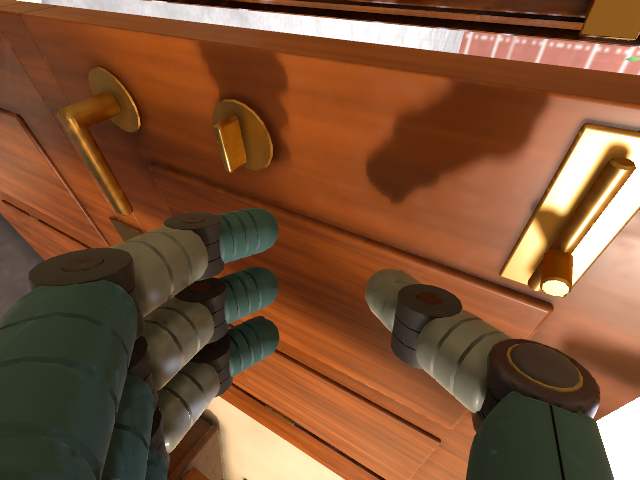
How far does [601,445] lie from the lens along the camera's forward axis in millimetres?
97

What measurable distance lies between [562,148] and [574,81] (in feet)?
0.10

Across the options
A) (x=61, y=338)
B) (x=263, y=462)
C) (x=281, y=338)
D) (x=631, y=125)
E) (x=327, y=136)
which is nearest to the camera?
(x=61, y=338)

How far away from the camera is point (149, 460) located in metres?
0.13

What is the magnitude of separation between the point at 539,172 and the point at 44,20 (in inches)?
16.74

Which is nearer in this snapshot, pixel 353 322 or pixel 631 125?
pixel 631 125

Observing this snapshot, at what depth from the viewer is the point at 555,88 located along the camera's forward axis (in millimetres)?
153

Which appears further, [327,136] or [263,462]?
[263,462]

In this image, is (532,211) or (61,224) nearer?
(532,211)

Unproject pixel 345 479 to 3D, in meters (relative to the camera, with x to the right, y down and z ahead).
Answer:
(0.065, 0.614, 0.844)

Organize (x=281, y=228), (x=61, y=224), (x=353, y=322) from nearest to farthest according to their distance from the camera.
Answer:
(x=281, y=228) < (x=353, y=322) < (x=61, y=224)

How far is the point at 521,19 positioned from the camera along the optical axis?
1.094 ft

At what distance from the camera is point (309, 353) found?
0.48m

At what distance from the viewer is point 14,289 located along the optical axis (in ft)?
3.79

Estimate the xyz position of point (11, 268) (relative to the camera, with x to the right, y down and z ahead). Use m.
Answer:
(-1.056, 0.098, 1.126)

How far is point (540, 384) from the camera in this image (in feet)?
0.36

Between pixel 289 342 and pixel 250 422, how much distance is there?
0.69 metres

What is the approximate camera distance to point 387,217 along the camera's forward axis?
9.74 inches

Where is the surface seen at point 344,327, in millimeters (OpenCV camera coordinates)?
(28, 100, 375)

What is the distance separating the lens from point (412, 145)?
20.1cm

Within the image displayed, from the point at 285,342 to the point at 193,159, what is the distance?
0.32m

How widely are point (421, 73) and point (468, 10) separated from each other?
246 mm

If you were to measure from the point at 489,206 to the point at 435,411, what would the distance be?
0.30m
